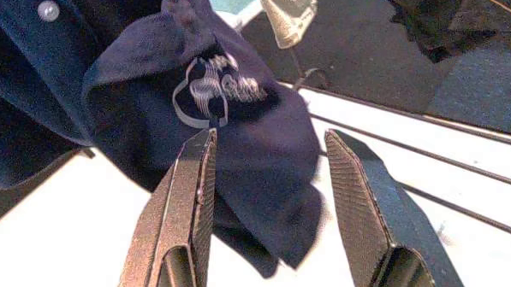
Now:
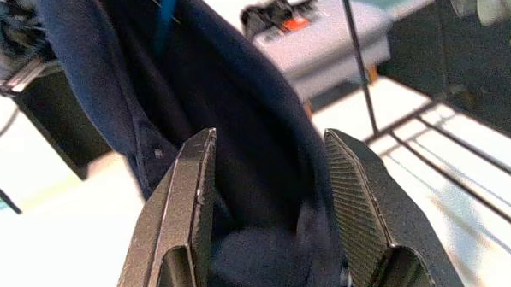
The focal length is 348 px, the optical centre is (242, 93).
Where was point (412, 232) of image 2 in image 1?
on the gripper
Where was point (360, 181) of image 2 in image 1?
on the gripper
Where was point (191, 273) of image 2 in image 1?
on the gripper
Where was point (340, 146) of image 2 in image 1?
on the gripper
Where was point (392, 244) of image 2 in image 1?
on the gripper
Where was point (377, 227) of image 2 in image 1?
on the gripper
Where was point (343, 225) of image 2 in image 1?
on the gripper
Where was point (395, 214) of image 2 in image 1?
on the gripper
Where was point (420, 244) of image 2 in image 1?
on the gripper
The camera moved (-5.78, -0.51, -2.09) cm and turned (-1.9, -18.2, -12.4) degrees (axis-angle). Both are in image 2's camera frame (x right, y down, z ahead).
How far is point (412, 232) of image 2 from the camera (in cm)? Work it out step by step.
Match in image 1: it moves with the camera, so can't triangulate
Estimated depth ≈ 6.8 cm
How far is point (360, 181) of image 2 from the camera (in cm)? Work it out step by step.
Match in image 1: it moves with the camera, so can't triangulate
Estimated depth ≈ 8.2 cm
